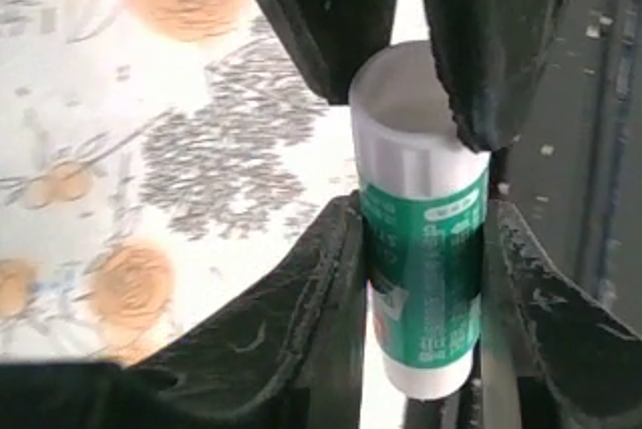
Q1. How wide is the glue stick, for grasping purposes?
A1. 0.7 inches

